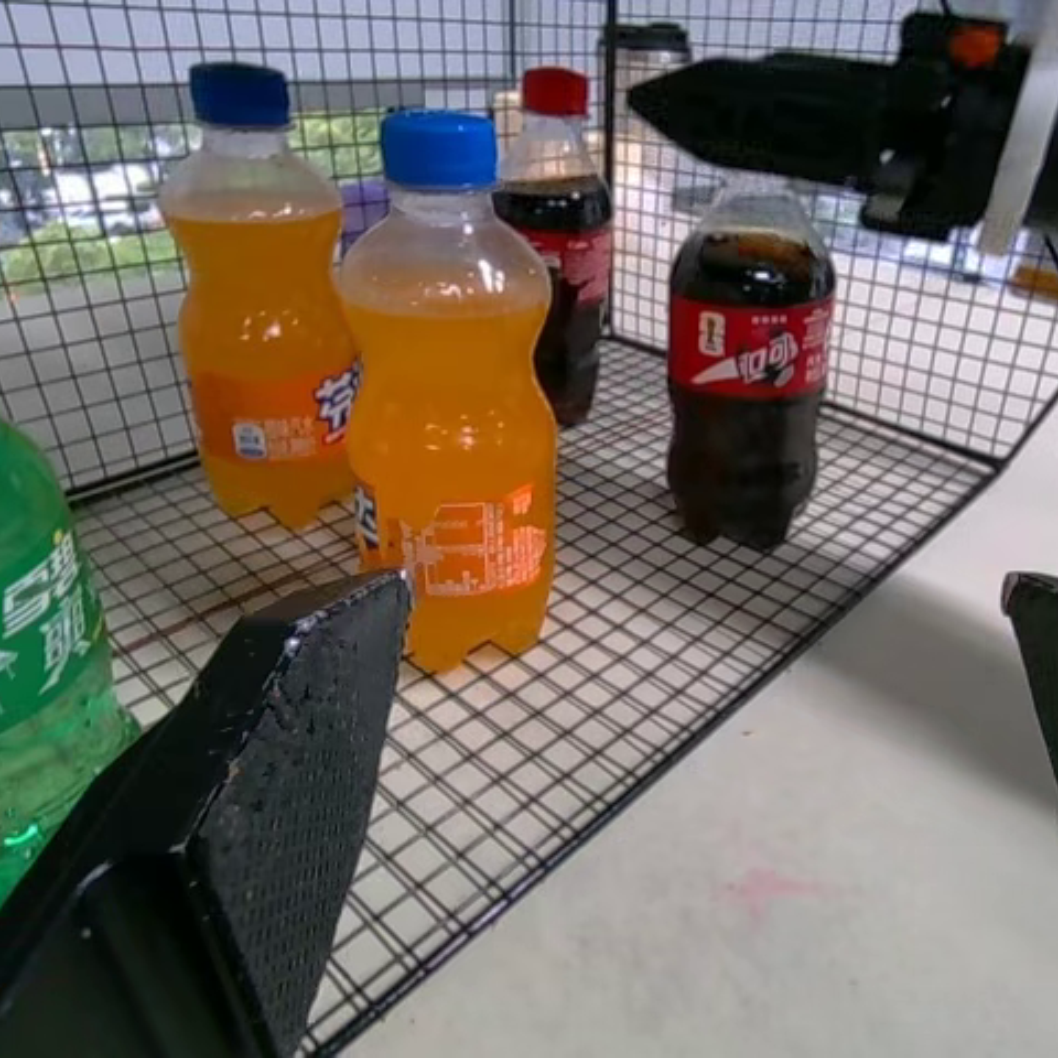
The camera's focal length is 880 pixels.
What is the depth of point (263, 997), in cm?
6.3
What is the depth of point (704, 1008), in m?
0.191
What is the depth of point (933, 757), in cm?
25.7
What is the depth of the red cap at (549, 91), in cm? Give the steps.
Actual size ≈ 2.7 cm
Opposite edges: (523, 91), (587, 91)
Apparent size = 587 - 523 = 64 px
Distance from the camera = focal length * actual size / apparent size = 880 * 2.7 / 64 = 37.1 cm
